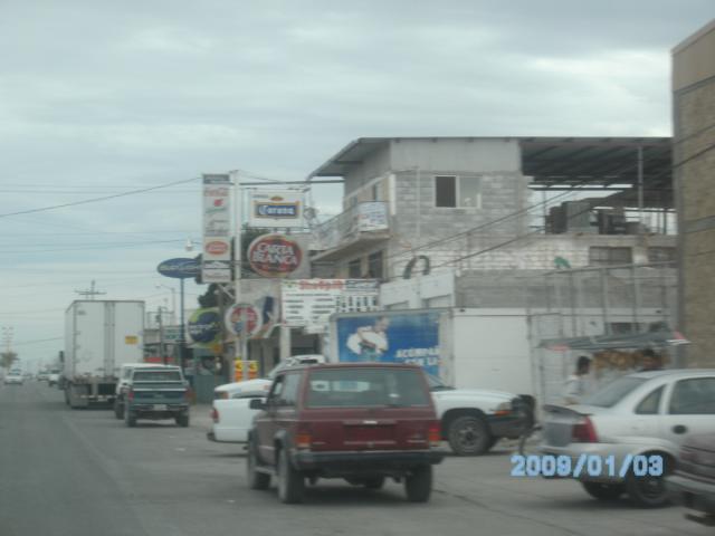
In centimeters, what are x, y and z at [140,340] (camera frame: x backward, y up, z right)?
(-4453, -294, -887)

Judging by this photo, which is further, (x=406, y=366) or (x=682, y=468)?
(x=406, y=366)

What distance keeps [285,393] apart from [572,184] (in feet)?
116

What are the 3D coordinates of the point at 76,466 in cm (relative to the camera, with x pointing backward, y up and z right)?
(-1859, -338, -479)

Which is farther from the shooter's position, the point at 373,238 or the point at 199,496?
the point at 373,238

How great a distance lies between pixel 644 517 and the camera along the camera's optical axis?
464 inches

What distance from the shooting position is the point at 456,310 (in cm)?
2745

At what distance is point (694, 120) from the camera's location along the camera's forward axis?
2039 cm

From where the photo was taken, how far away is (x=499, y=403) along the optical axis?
19.9 metres

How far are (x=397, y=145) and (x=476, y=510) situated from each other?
3012cm

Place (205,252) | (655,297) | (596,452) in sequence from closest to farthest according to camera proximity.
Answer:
(596,452) → (655,297) → (205,252)

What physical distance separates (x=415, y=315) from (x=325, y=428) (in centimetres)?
1653

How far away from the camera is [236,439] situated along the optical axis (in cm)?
2006

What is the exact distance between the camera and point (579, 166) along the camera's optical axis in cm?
4434

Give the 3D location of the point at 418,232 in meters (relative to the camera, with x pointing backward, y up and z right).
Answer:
(-41.69, 1.34, 2.33)

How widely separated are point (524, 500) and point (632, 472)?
74.3 inches

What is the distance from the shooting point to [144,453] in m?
21.9

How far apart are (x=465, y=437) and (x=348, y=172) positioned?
98.1 feet

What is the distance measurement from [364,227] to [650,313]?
62.2 ft

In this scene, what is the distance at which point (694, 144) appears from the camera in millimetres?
20297

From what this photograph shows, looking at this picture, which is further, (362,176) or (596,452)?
(362,176)

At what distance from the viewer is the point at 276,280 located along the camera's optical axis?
4288 centimetres

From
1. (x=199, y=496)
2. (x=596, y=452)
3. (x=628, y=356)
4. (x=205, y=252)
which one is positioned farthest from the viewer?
(x=205, y=252)
